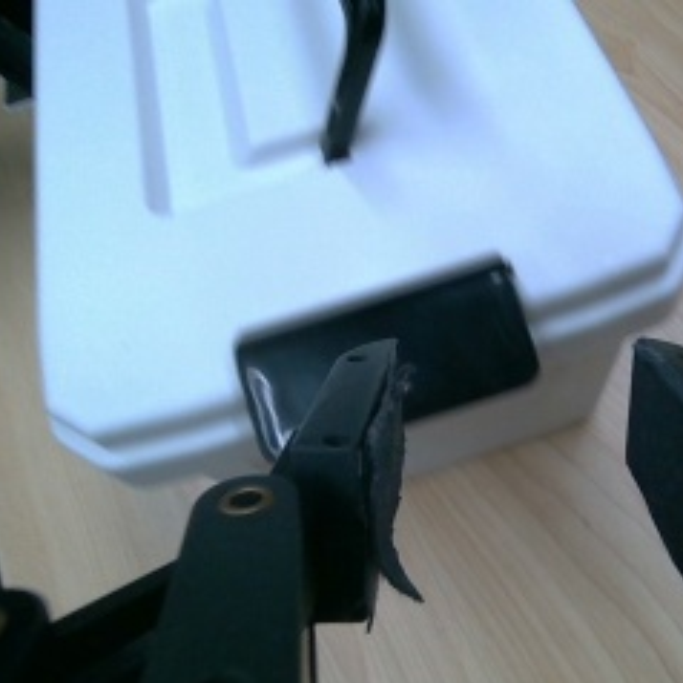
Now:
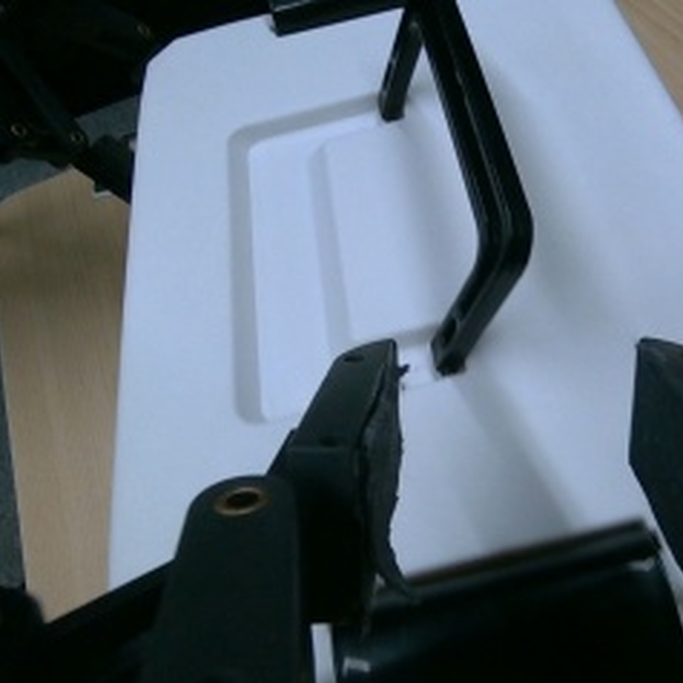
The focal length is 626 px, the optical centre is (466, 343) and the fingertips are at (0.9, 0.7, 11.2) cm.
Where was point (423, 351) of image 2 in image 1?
[314, 153]
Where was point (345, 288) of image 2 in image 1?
[243, 104]
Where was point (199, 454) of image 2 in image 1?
[118, 247]
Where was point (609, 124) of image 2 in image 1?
out of view
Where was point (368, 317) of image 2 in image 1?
[263, 126]
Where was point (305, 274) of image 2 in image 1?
[209, 104]
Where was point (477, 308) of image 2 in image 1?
[349, 84]
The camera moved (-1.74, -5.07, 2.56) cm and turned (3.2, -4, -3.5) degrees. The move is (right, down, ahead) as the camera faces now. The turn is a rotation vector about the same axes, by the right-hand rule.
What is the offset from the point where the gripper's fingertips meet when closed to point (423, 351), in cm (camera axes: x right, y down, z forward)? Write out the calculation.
In image 1: (314, 153)
Lens distortion: small
With the camera's turn undone = (314, 153) rotated by (-3.2, 4, 3.5) degrees = (372, 186)
Disparity in y = 186 − 351 = -165 px
Pixels from centre = 186 − 343 = -157 px
Depth = (focal length × move down − pixels from centre × move ahead) ÷ disparity = (626 × (-5.07) − (-157) × 2.56) ÷ (-165) = (-3173.82 − (-401.92)) ÷ (-165) = -2771.9 ÷ (-165) = 16.8 cm
Right of the camera = (x − centre x) × depth ÷ focal length = (423 − 466) × 16.8 ÷ 626 = -1.2 cm
Down from the camera = (y − centre y) × depth ÷ focal length = (351 − 343) × 16.8 ÷ 626 = 0.2 cm
From the fingertips = (right, down, depth) − fingertips = (-1.2, 0.2, 16.8) − (0.9, 0.7, 11.2) = (-2.1, -0.5, 5.6) cm
Between the fingers? no
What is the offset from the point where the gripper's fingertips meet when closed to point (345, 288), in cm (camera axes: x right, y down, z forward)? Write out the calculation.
In image 1: (243, 104)
Lens distortion: small
With the camera's turn undone = (243, 104) rotated by (-3.2, 4, 3.5) degrees = (308, 137)
Disparity in y = 137 − 288 = -151 px
Pixels from centre = 137 − 343 = -206 px
Depth = (focal length × move down − pixels from centre × move ahead) ÷ disparity = (626 × (-5.07) − (-206) × 2.56) ÷ (-151) = (-3173.82 − (-527.36)) ÷ (-151) = -2646.46 ÷ (-151) = 17.5 cm
Right of the camera = (x − centre x) × depth ÷ focal length = (345 − 466) × 17.5 ÷ 626 = -3.4 cm
Down from the camera = (y − centre y) × depth ÷ focal length = (288 − 343) × 17.5 ÷ 626 = -1.5 cm
From the fingertips = (right, down, depth) − fingertips = (-3.4, -1.5, 17.5) − (0.9, 0.7, 11.2) = (-4.3, -2.2, 6.3) cm
Between the fingers? no
